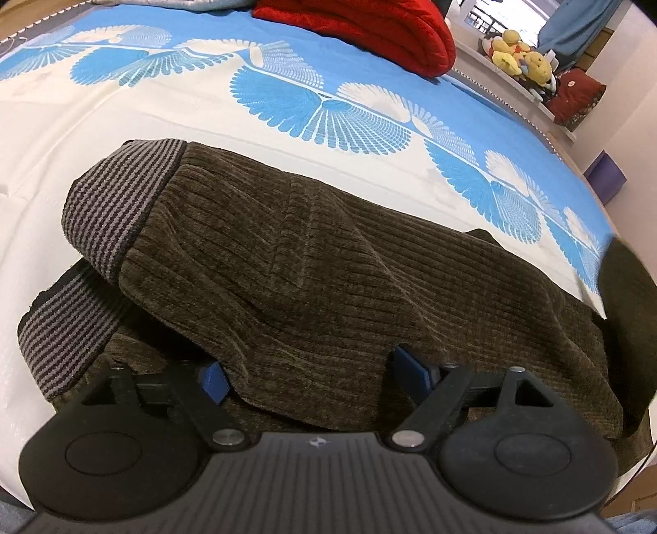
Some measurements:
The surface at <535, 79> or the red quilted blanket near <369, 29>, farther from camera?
surface at <535, 79>
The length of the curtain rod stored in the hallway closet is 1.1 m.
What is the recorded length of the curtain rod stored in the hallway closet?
1.1 m
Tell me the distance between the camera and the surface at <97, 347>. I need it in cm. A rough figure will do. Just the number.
12
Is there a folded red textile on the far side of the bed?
Yes, a folded red textile lies there.
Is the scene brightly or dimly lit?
The scene is brightly lit.
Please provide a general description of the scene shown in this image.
A brown ribbed garment with striped cuffs lies on a bed covered with a blue and white patterned sheet, with a dark gripper in the foreground. Folded red bedding rests on the far side of the bed. Plush toys, including yellow ones, are gathered by a window in the background.
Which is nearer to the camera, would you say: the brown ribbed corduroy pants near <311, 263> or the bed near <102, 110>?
brown ribbed corduroy pants
